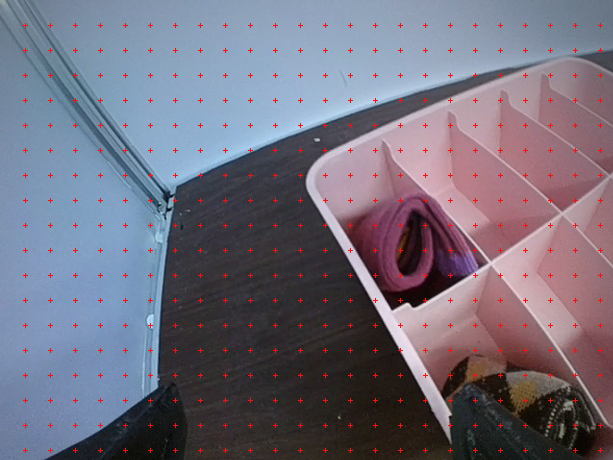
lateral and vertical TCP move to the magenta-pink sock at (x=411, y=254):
4.4 cm right, 1.9 cm up.
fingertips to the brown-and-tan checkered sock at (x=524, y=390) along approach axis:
0.8 cm.
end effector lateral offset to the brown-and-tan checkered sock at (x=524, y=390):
8.7 cm right.
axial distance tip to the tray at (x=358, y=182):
16.1 cm.
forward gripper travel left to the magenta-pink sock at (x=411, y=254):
7.1 cm.
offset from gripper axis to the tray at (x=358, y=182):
2.9 cm right, 3.0 cm up.
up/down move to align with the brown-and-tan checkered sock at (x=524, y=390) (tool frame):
1.4 cm down.
